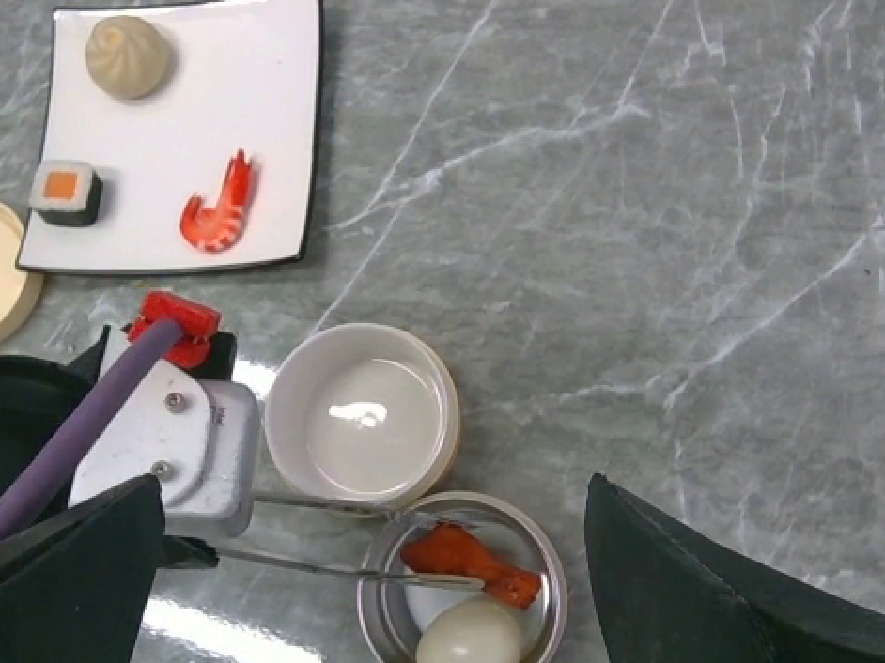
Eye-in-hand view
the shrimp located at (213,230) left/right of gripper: Left
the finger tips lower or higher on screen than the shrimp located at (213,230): Lower
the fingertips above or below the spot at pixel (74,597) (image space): Above
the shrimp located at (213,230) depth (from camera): 506 millimeters
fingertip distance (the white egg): 280 millimeters
